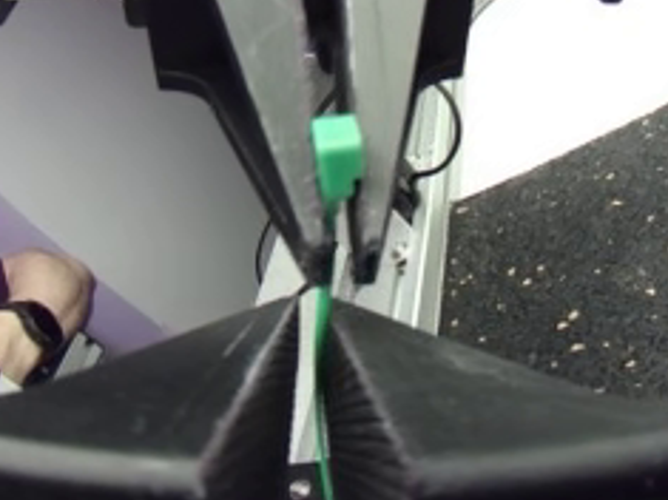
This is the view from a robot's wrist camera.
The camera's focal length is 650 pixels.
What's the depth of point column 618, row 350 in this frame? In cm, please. Estimated at 31.8 centimetres.
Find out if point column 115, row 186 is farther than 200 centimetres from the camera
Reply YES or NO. NO
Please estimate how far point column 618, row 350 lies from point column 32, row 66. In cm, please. Just about 156.9 centimetres.
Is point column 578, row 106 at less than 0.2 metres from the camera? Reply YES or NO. NO
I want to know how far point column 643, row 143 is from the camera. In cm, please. The camera is 39.2 centimetres from point column 643, row 143.
